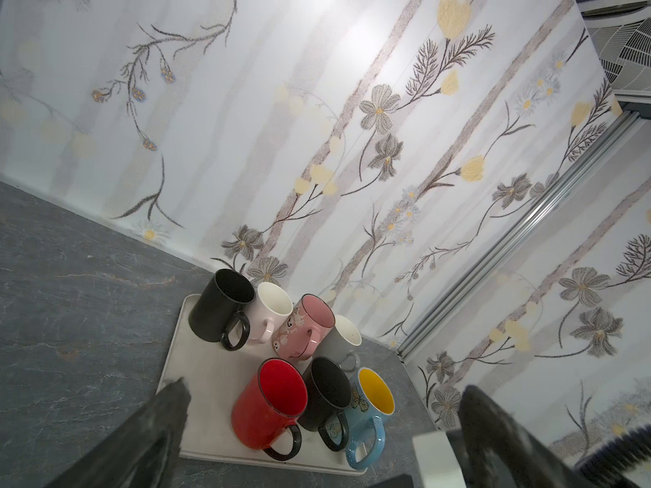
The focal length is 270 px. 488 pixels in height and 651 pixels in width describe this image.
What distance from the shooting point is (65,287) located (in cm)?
39.8

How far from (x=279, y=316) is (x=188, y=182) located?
1.106 feet

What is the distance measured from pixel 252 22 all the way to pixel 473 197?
0.692 m

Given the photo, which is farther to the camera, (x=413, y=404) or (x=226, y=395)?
(x=413, y=404)

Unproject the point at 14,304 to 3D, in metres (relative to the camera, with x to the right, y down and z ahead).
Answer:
(-0.394, 0.071, 0.342)

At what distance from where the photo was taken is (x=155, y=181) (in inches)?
22.31

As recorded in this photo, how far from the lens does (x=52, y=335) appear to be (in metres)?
0.343

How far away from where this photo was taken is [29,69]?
17.22 inches

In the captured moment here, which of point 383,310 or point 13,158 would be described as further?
point 383,310

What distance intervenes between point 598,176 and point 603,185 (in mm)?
34

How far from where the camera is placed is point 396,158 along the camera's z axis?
0.688 m

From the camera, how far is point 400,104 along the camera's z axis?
0.626m

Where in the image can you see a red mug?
[273, 397]

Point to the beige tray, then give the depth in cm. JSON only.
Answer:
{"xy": [202, 380], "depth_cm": 42.5}

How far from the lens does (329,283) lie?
0.815m

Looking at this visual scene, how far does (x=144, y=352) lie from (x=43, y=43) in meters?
0.487

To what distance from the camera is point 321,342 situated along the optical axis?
24.14 inches

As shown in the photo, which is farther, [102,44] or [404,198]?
[404,198]

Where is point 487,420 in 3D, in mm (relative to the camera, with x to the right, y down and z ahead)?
(43, 44, 74)
